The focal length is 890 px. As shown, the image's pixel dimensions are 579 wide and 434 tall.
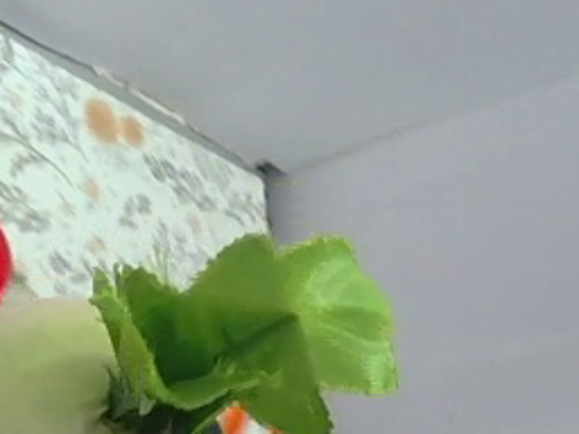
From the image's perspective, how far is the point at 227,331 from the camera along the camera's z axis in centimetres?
13.2

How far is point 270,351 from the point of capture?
12.8cm

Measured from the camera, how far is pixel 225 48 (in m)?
0.774

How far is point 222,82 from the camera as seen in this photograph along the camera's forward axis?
824 millimetres

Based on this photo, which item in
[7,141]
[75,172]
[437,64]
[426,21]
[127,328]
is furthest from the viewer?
[437,64]

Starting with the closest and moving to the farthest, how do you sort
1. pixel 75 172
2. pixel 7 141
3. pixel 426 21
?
pixel 7 141, pixel 75 172, pixel 426 21

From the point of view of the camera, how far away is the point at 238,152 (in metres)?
0.947

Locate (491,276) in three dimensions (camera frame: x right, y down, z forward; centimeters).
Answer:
(18.7, 5.8, 85.1)

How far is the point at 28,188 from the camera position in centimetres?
63.8

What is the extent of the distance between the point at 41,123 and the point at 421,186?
40.3 centimetres

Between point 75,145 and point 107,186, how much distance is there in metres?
0.043

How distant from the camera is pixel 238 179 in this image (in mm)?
914

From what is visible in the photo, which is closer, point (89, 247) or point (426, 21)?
point (89, 247)

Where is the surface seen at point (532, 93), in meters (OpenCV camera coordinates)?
(0.227, -0.114, 0.889)

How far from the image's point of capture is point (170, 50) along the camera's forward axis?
76.8 cm

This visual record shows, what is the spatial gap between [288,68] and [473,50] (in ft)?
0.534

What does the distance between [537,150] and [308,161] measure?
0.792 feet

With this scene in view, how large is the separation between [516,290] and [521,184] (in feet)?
0.335

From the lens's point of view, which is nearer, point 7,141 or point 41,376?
point 41,376

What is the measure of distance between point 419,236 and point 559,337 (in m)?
0.171

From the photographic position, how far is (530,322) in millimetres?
820

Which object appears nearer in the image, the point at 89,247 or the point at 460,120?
the point at 89,247

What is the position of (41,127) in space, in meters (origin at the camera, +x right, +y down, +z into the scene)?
(-0.189, -0.068, 0.671)
